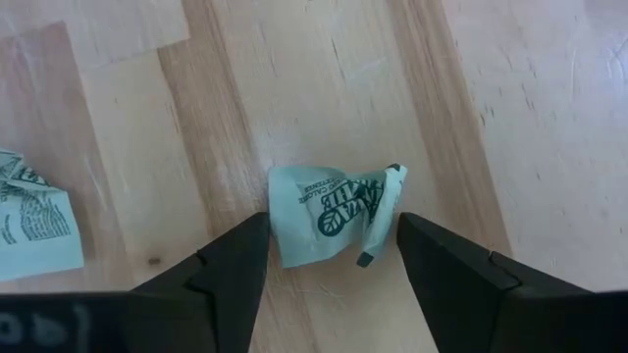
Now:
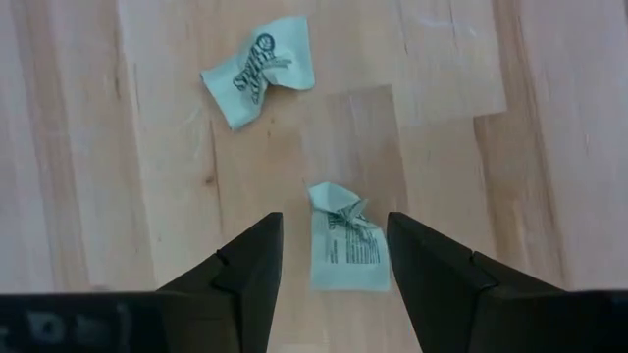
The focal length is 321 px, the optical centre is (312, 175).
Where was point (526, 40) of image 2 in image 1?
out of view
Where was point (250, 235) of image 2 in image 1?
on the gripper
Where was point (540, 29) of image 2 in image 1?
out of view
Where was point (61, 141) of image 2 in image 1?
out of view
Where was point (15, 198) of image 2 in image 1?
out of view
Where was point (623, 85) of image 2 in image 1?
out of view
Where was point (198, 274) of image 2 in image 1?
on the gripper
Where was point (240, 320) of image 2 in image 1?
on the gripper
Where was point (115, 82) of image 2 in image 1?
out of view
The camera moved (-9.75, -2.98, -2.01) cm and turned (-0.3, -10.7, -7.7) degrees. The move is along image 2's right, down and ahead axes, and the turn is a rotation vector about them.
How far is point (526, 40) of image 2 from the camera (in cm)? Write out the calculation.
In image 1: out of view, so can't triangulate
Depth by eye ≈ 12.4 cm
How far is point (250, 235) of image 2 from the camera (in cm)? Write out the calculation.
In image 1: it moves with the camera, so can't triangulate
Depth by eye ≈ 8.5 cm
